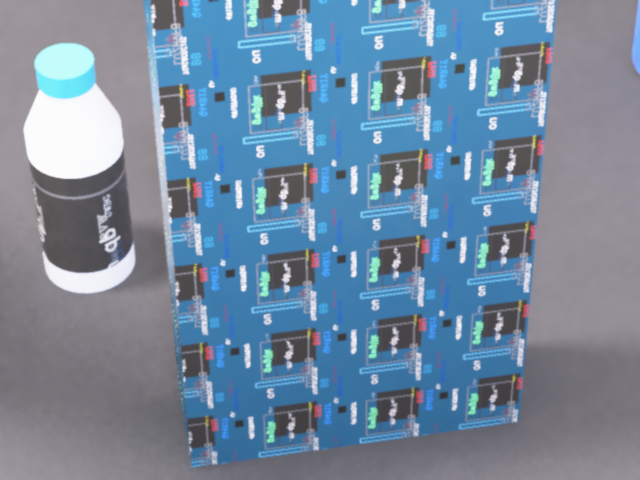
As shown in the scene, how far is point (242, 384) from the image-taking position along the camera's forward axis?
3.064 ft

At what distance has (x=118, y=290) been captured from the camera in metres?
1.065

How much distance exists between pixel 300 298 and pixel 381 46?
0.148 metres

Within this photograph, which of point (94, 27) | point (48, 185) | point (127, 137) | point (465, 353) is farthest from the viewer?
point (94, 27)

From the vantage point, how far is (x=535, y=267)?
1.075 metres

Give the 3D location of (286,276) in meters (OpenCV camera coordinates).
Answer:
(-0.016, 0.017, 0.889)

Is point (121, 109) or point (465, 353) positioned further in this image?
point (121, 109)

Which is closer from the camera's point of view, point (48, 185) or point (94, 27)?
point (48, 185)

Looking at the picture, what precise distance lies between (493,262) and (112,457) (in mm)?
225

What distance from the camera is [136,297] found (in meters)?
1.061

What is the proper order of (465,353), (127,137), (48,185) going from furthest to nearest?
(127,137) → (48,185) → (465,353)

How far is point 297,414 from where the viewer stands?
95.6 centimetres

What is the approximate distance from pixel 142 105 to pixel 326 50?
397 millimetres

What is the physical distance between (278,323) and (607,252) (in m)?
0.254

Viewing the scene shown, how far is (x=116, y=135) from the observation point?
39.69 inches

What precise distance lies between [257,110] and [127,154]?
0.343 meters

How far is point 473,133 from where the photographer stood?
0.849m

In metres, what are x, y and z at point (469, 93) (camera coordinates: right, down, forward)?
(0.065, -0.064, 0.833)

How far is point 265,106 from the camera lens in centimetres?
81.8

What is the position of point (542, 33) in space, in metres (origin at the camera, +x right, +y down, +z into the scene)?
(0.095, -0.089, 0.817)

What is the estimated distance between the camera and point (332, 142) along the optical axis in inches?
33.00

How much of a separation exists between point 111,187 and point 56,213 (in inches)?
1.31
